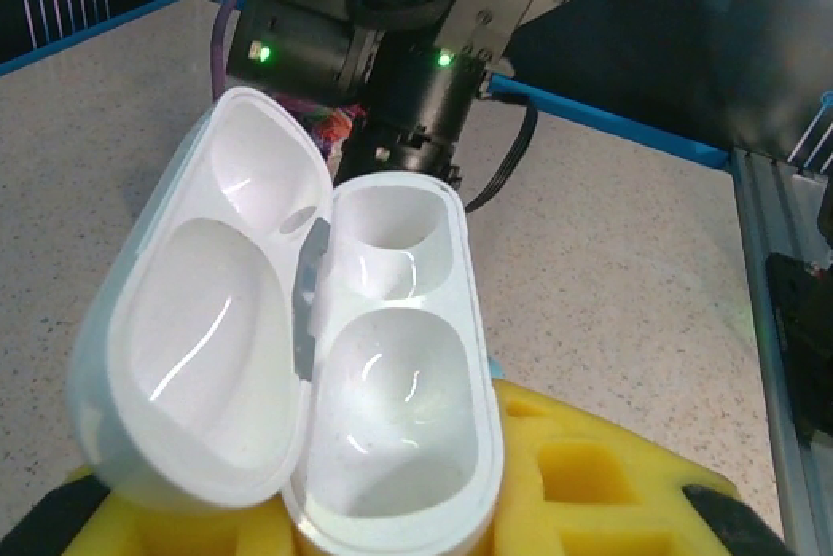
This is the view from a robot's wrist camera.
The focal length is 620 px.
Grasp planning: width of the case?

0.041 m.

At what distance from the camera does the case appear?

0.069 m.

